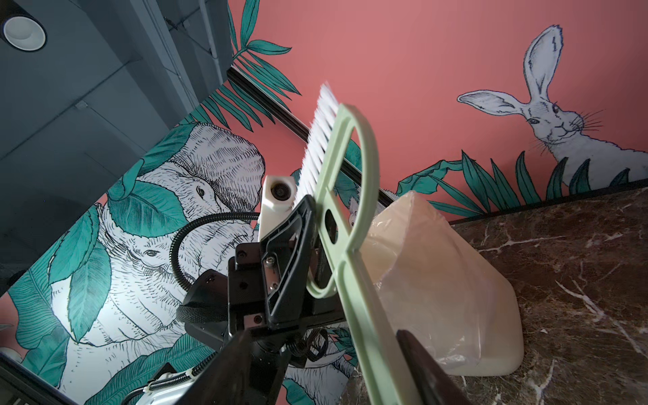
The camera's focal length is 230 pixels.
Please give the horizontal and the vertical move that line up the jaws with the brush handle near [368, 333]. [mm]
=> right: 17mm and up: 18mm
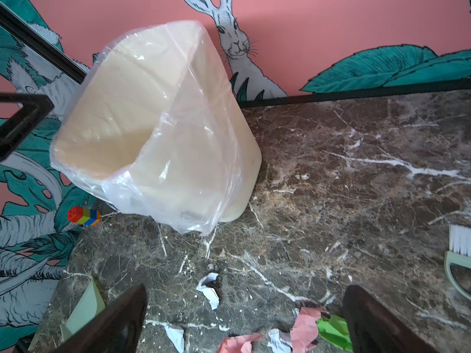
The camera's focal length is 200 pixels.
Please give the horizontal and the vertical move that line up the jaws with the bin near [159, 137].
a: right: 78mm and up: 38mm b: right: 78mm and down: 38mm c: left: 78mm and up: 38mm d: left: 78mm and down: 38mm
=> c: left: 78mm and up: 38mm
